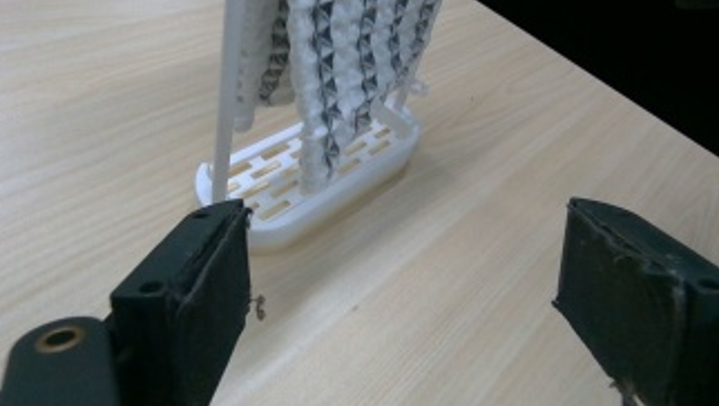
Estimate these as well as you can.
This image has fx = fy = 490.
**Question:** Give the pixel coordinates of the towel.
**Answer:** (353,27)

